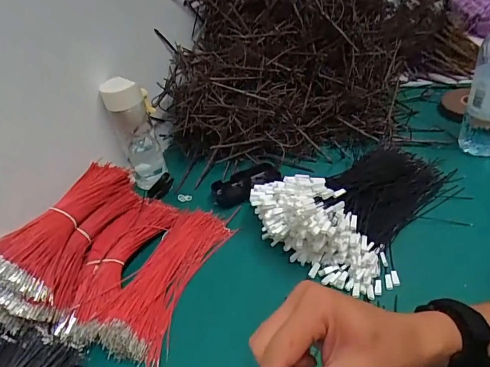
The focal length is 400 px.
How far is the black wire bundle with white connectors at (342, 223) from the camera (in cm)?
54.5
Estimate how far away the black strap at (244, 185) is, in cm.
64.3
